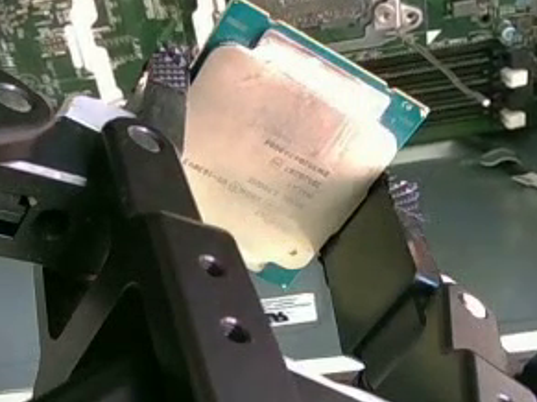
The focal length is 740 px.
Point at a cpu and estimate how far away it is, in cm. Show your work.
Position in the image: (303, 148)
Opposite edges: (186, 95), (360, 200)
Apparent size = √((360 − 186)² + (200 − 95)²) = 203 px
Real size ≈ 4.1 cm
Distance = focal length × real size / apparent size = 740 × 4.1 / 203 = 14.9 cm
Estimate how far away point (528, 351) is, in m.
0.222
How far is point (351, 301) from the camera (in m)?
0.142
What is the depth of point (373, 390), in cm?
12.1
